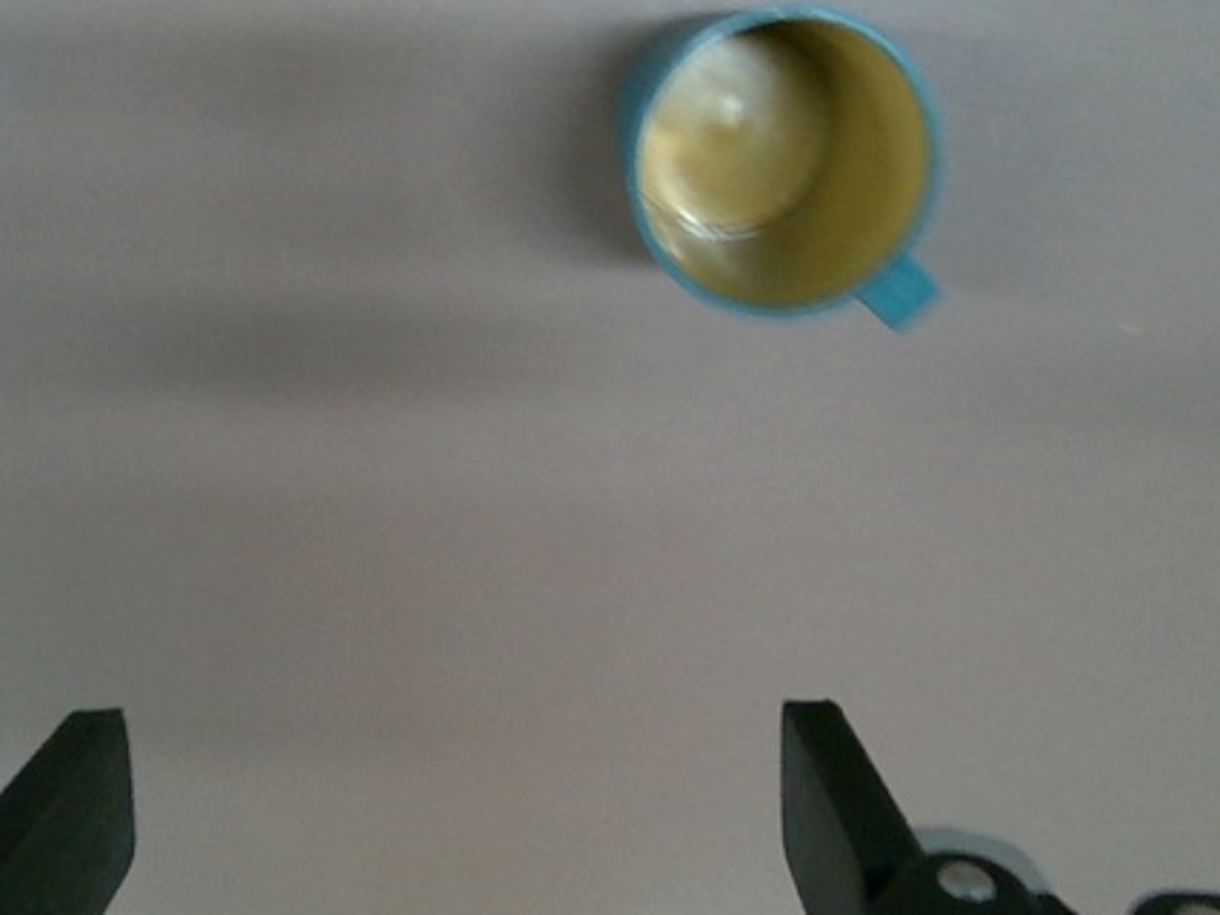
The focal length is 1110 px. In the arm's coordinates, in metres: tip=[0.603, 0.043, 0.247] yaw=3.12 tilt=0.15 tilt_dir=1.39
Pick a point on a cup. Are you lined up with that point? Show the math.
Cup: pixel (781, 152)
Going straight down, the gripper lands at: (508, 310)
Offset right in the picture ≈ 0.095 m
Offset up in the picture ≈ 0.055 m
Picture right, in the arm's axes = (cos(yaw), sin(yaw)) = (cos(3.12), sin(3.12)) = (-1.000, 0.022)
Picture up, in the arm's axes = (-sin(yaw), cos(yaw)) = (-0.022, -1.000)
Move = offset right × picture right + offset up × picture up = 0.095 × (-1.000, 0.022) + 0.055 × (-0.022, -1.000) = (-0.096, -0.053) m
Goal = tip + move = (0.603, 0.043) + (-0.096, -0.053) = (0.507, -0.010) m
Length of the move = √((-0.096)² + (-0.053)²) = 0.110 m
Lined up (within 0.02 m)? 0.110 ≥ 0.02, so no
